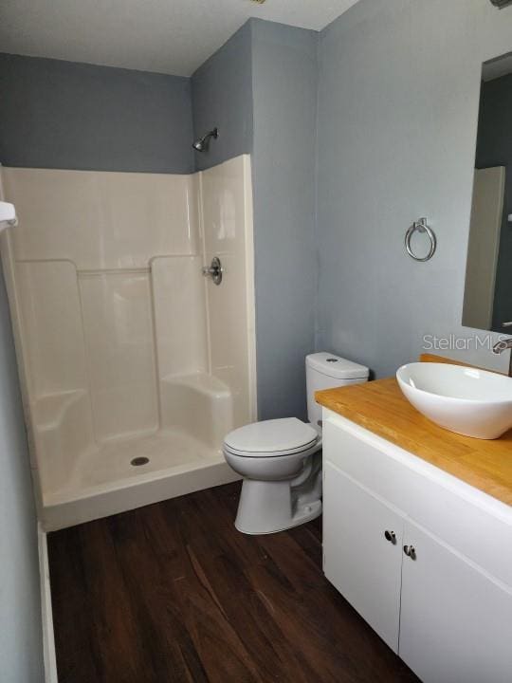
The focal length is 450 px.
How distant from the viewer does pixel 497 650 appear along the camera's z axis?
106 cm

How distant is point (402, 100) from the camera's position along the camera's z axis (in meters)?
1.83

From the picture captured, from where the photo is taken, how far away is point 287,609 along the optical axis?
1708mm

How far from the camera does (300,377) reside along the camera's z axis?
8.66ft

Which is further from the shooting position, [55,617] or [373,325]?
[373,325]

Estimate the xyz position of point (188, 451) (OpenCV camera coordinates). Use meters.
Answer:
(-0.43, 0.69, 2.87)

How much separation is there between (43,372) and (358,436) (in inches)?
79.4

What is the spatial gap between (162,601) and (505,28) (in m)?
2.31

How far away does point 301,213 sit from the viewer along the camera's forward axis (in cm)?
243

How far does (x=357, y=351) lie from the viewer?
7.47 feet

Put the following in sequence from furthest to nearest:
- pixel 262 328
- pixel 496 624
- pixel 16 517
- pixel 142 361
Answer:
pixel 142 361
pixel 262 328
pixel 16 517
pixel 496 624

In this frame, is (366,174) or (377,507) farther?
(366,174)

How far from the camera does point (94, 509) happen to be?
2.25 m

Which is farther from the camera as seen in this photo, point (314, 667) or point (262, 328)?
point (262, 328)

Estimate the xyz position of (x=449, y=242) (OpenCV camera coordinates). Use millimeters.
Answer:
(721, -369, 1690)

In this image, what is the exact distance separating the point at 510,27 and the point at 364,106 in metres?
0.71

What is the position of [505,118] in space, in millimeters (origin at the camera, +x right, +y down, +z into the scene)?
(805, -719, 1464)

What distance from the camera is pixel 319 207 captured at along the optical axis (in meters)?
2.45

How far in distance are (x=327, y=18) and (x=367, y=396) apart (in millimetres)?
1807

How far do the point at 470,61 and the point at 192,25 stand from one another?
1.32 metres

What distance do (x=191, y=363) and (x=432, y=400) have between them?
7.06 feet

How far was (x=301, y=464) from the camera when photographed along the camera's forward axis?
2.11m

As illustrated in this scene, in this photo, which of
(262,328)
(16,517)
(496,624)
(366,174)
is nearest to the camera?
(496,624)
